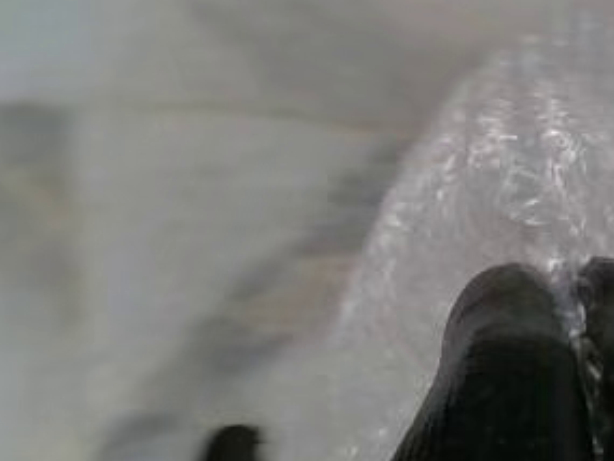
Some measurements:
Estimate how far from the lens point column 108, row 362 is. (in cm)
approximately 77.7 cm
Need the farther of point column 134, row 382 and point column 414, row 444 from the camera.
point column 134, row 382
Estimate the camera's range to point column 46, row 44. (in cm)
approximately 87.9 cm
